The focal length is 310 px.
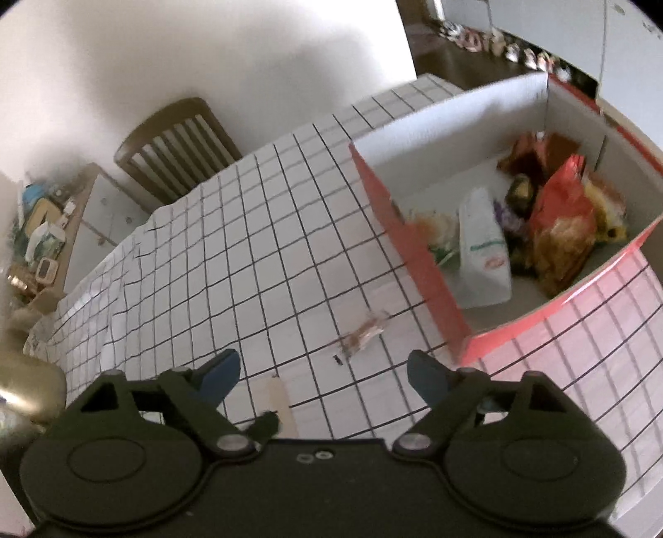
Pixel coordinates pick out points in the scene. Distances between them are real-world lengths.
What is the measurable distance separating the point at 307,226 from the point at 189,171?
0.940m

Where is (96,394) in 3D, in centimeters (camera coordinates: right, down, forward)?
(-6.5, 3.2, 6.6)

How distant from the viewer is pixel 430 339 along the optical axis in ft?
0.906

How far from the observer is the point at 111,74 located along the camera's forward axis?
26.10 inches

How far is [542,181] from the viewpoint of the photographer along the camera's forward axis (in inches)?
10.46

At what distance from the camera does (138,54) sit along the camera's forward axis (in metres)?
0.654

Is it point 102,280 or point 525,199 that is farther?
point 102,280

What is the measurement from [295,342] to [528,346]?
0.237m

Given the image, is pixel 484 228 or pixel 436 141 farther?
pixel 436 141

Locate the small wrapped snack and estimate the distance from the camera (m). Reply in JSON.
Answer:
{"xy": [365, 333], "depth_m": 0.290}

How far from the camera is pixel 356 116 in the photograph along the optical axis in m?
0.458

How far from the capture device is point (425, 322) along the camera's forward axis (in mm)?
285

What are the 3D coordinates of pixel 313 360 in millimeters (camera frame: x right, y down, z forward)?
(-13, 80, 310)

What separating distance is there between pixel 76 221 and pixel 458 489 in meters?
1.117

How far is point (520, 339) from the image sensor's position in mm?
243

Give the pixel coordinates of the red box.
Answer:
(415, 251)

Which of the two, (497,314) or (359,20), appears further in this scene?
(359,20)

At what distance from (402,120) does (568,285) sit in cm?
21.6

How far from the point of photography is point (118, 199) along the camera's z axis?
979 mm
